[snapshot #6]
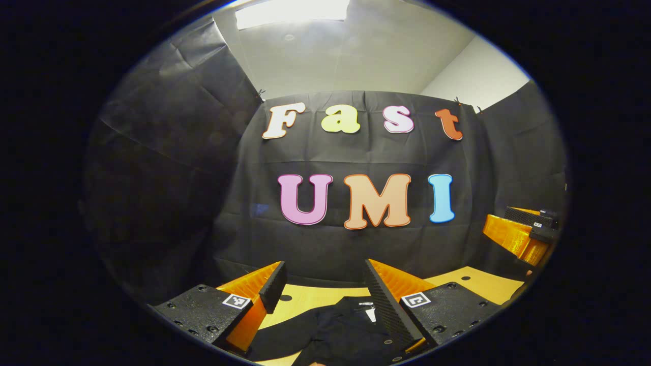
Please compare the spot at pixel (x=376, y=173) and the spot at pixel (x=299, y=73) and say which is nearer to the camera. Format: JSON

{"answer": "spot at pixel (x=376, y=173)"}

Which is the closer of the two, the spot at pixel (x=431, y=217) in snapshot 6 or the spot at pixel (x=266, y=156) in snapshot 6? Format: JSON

{"answer": "spot at pixel (x=431, y=217) in snapshot 6"}

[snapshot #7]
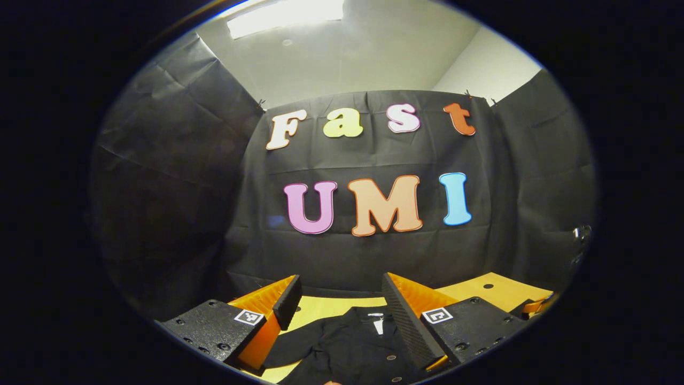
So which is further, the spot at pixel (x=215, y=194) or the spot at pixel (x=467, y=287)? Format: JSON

{"answer": "spot at pixel (x=215, y=194)"}

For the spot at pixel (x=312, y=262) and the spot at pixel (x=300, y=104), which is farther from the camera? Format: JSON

{"answer": "spot at pixel (x=300, y=104)"}

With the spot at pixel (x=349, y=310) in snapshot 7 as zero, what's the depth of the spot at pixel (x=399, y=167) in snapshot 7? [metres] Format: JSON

{"answer_m": 0.282}

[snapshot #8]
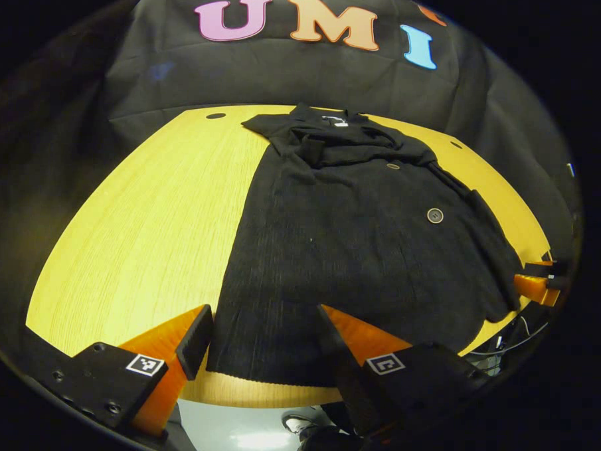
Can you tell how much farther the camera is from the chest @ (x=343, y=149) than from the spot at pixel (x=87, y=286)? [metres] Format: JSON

{"answer_m": 0.185}

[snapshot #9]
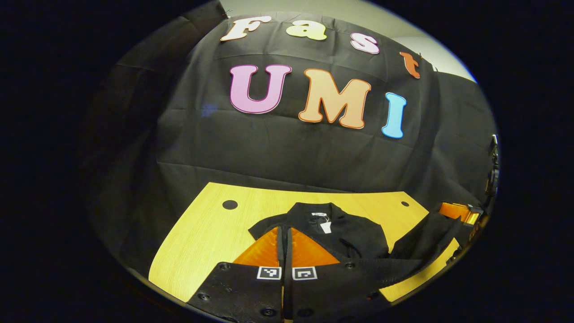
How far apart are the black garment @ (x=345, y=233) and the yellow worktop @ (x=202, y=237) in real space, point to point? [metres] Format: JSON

{"answer_m": 0.390}

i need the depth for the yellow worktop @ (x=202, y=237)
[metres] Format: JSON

{"answer_m": 0.267}

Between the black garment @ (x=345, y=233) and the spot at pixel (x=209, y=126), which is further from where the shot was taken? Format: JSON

{"answer": "spot at pixel (x=209, y=126)"}

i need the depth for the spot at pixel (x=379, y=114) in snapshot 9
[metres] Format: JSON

{"answer_m": 0.571}

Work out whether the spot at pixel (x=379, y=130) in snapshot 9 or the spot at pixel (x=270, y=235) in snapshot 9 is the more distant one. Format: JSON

{"answer": "spot at pixel (x=379, y=130) in snapshot 9"}

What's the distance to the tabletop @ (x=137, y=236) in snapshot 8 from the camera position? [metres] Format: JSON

{"answer_m": 0.163}

